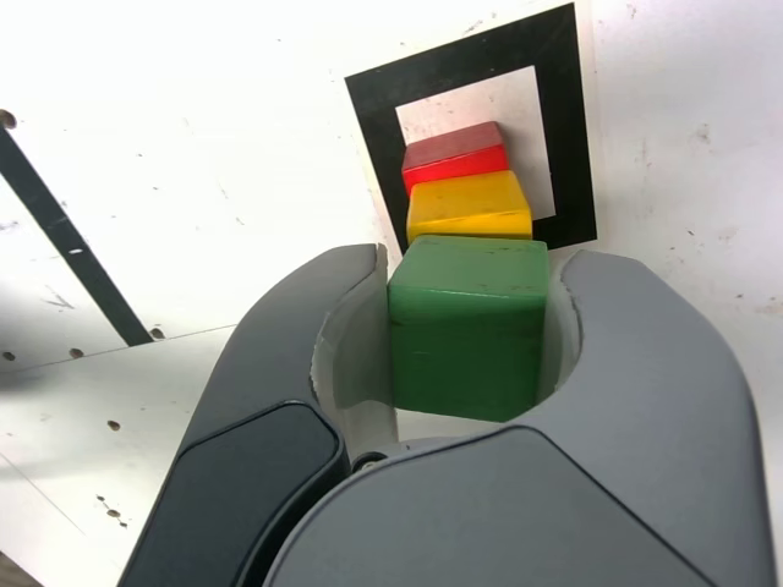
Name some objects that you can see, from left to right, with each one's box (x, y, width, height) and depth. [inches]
1. red block: [403, 122, 106, 75]; 7.2 in
2. yellow block: [406, 171, 126, 72]; 6.2 in

